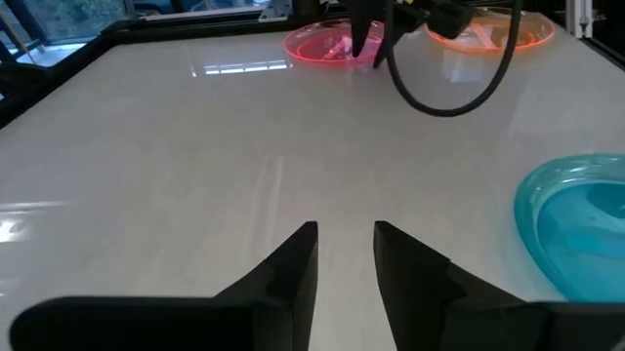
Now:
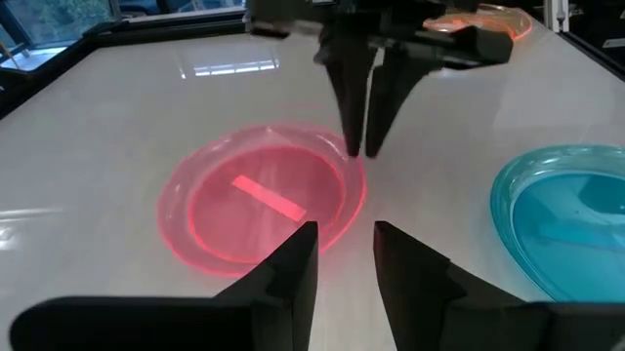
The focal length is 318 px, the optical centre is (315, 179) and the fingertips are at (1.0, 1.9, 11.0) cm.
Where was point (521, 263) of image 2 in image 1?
[547, 272]
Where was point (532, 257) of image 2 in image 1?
[557, 266]
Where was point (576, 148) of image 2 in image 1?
[605, 158]
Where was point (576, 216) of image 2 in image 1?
[606, 227]
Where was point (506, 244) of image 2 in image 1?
[531, 253]
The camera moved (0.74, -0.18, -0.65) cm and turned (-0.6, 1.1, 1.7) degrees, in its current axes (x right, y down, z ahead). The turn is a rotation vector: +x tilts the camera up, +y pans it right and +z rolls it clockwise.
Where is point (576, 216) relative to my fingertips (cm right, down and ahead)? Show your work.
Match in image 1: (606, 227)
Lens distortion: small
With the camera's turn undone = (606, 227) rotated by (0.6, -1.1, -1.7) degrees = (596, 214)
Parallax in x = 596 - 576 = 20 px
Pixels from centre = 596 - 315 = 281 px
Depth = (focal length * move right - pixels from centre * move ahead) / parallax = (318 * 0.74 - 281 * (-0.65)) / 20 = (235.32 - (-182.65)) / 20 = 417.97 / 20 = 20.9 cm
Right of the camera ≈ 17.5 cm
Down from the camera ≈ 2.5 cm
From the fingertips = (right, down, depth) - fingertips = (17.5, 2.5, 20.9) - (1.0, 1.9, 11.0) = (16.5, 0.6, 9.9) cm
Between the fingers? no
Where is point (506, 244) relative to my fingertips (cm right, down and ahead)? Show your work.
Match in image 1: (531, 253)
Lens distortion: small
With the camera's turn undone = (531, 253) rotated by (0.6, -1.1, -1.7) degrees = (524, 242)
Parallax in x = 524 - 506 = 18 px
Pixels from centre = 524 - 315 = 209 px
Depth = (focal length * move right - pixels from centre * move ahead) / parallax = (318 * 0.74 - 209 * (-0.65)) / 18 = (235.32 - (-135.85)) / 18 = 371.17 / 18 = 20.6 cm
Right of the camera ≈ 12.5 cm
Down from the camera ≈ 4.3 cm
From the fingertips = (right, down, depth) - fingertips = (12.5, 4.3, 20.6) - (1.0, 1.9, 11.0) = (11.5, 2.4, 9.6) cm
Between the fingers? no
